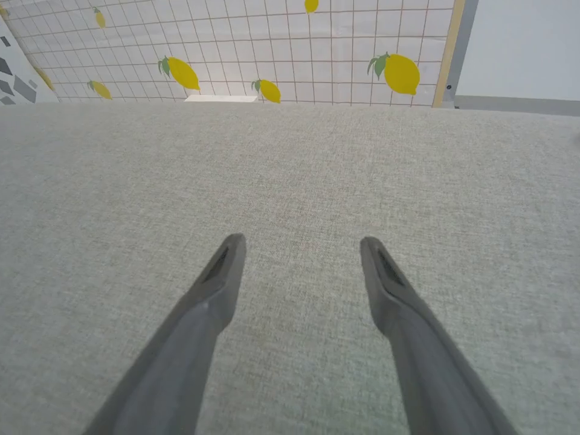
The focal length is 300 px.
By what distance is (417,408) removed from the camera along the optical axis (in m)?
0.06

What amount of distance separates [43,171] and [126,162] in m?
0.07

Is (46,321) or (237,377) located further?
(46,321)

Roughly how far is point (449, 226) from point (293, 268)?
82mm

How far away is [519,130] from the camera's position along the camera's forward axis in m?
0.22

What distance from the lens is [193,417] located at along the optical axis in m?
0.06

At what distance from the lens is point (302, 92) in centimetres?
79.2

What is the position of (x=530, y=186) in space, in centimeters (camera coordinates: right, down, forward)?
(13.9, -1.8, 16.9)

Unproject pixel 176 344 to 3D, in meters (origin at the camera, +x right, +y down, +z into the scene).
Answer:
(-0.025, 0.029, 0.067)

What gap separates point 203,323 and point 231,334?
0.05 m

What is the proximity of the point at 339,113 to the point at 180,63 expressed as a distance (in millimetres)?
747

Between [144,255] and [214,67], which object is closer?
[144,255]

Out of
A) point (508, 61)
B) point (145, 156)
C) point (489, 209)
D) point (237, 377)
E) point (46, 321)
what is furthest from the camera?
point (508, 61)

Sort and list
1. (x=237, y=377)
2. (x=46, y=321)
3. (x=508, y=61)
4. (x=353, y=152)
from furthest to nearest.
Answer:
(x=508, y=61)
(x=353, y=152)
(x=46, y=321)
(x=237, y=377)

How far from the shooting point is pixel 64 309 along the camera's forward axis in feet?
0.46

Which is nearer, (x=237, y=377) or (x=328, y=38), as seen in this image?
(x=237, y=377)

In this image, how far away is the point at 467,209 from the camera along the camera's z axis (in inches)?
6.26

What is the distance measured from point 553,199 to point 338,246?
0.12 meters

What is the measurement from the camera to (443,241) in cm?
14.5

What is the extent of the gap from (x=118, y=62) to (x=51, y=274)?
3.163 ft

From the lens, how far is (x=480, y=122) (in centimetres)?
23.6

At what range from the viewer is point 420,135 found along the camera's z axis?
22.4cm

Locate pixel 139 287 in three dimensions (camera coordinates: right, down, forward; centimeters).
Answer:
(-7.2, 3.4, 14.4)
